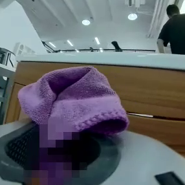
Input: Tell me how far into the scene pixel (112, 79) sits, measured from the camera.
Output: 176 millimeters
Input: Depth of pixel (19, 86) from the viewer?
Output: 230 millimeters
Input: Camera-to-pixel (41, 114) range?
Output: 79 millimeters
Input: Is pixel (50, 60) more in the foreground than pixel (20, 131)?
Output: no
Input: Guess how far pixel (29, 51) is from the lens.
Output: 3416 millimeters
Input: Compute the norm of the vector from pixel (34, 80) to pixel (41, 114).
Output: 177 millimeters
Input: Estimate depth: pixel (34, 80).
Output: 217 millimeters
